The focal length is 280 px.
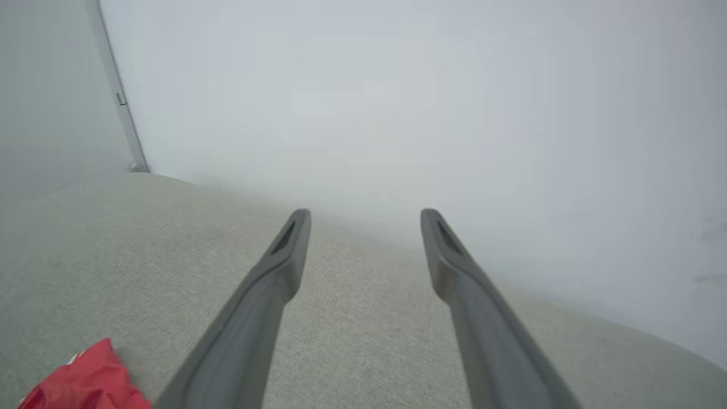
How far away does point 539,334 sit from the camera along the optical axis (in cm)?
30.8

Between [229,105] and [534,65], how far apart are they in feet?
2.114

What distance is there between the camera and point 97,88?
0.782 m

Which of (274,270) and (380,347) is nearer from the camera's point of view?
(274,270)

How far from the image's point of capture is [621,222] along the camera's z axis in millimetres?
425

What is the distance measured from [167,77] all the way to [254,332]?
91.2 cm

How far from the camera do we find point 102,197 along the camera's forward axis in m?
0.493

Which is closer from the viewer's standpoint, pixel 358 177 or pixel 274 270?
pixel 274 270

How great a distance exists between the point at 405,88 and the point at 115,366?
0.513 meters

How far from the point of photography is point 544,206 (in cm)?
46.6

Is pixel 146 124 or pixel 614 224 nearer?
pixel 614 224

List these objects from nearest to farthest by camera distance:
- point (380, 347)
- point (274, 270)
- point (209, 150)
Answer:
point (274, 270), point (380, 347), point (209, 150)

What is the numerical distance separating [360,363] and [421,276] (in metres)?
0.158

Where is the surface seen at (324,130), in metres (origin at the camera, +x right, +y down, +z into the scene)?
(-0.079, -0.146, 0.590)

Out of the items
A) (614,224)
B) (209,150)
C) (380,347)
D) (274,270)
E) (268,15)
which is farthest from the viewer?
(209,150)

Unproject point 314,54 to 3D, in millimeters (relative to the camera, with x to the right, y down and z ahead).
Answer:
(-91, -280, 534)

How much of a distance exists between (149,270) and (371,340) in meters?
0.287

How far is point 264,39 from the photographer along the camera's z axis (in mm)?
567

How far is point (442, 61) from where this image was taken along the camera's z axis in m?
0.447

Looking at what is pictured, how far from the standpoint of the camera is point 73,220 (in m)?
0.420

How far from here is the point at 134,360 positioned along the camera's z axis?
241 millimetres

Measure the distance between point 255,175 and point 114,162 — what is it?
0.545 meters

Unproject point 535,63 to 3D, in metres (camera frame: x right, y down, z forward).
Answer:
(0.254, -0.197, 0.397)
